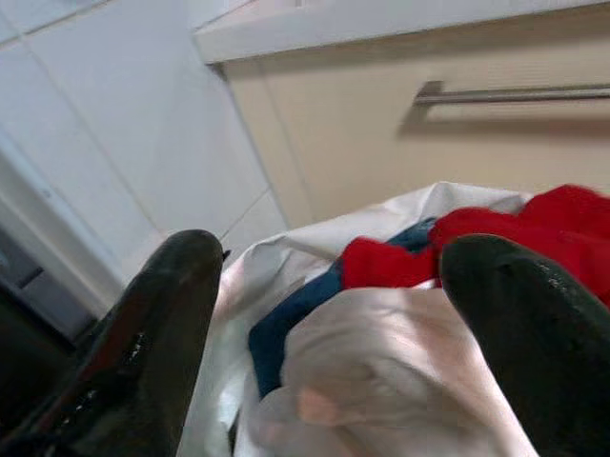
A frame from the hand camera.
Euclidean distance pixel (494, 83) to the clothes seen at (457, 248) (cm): 24
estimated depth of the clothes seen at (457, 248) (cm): 10
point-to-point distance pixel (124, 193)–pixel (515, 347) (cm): 40
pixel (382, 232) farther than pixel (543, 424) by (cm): 24
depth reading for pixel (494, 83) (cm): 29
